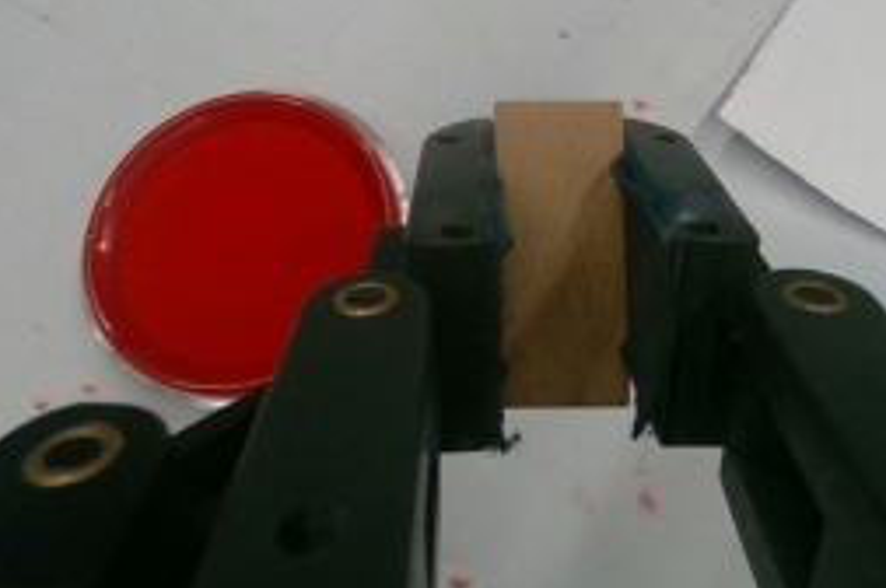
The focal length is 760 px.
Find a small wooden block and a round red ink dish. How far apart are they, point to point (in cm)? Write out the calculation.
Small wooden block: at (558, 138), depth ≈ 10.4 cm
Round red ink dish: at (250, 194), depth ≈ 18.6 cm
Gap in the image plane ≈ 7.1 cm
Depth gap = 18.6 - 10.4 = 8.2 cm
Total distance = sqrt(gap in the image plane^2 + depth gap^2) = sqrt(7.1^2 + 8.2^2) = 10.8 cm
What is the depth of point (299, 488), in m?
0.055
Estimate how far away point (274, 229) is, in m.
0.183
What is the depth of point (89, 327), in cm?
19.1
